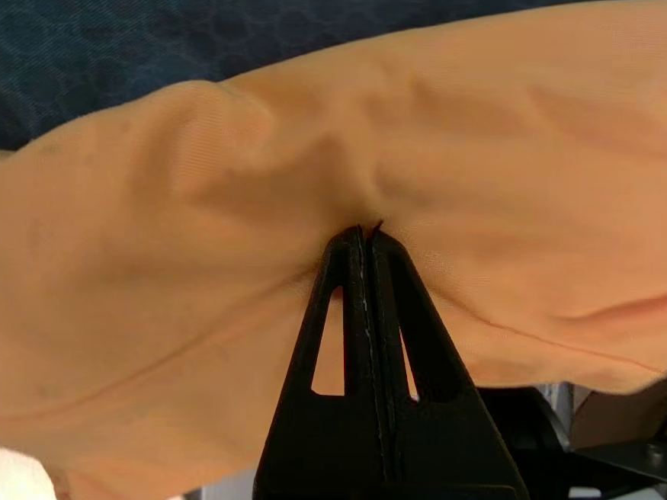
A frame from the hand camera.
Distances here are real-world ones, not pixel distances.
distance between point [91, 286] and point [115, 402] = 3.6 centimetres
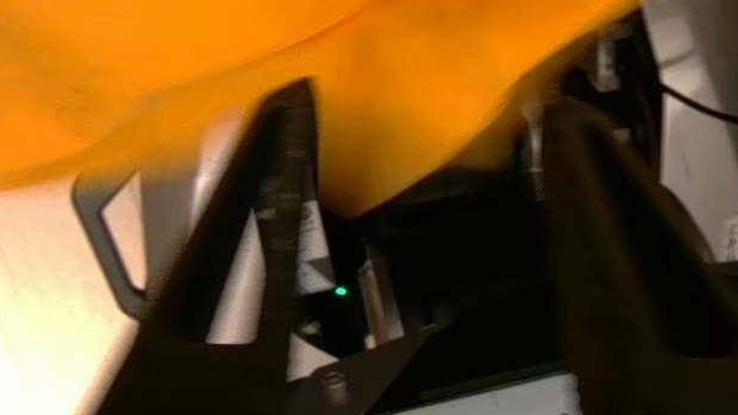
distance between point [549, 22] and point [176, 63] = 7.6 centimetres
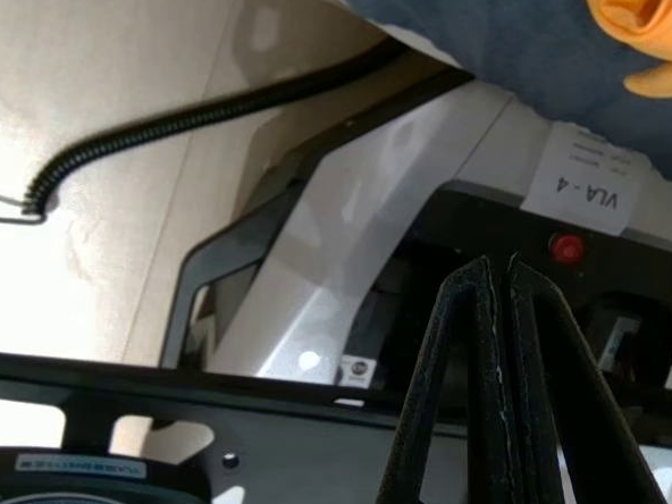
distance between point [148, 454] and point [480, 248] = 43.5 centimetres
